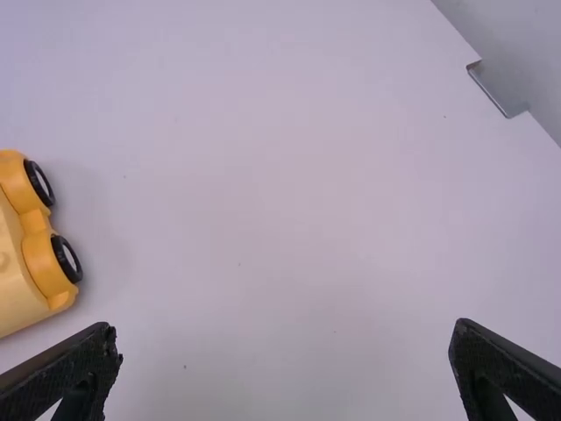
Could you work out how far sideways the hand needs to shift to line up with the yellow lego build, in centimeters?
11 to the left
how far in front of the tool tip is the yellow lego build, along the approach
Report lengths in centimeters.
6
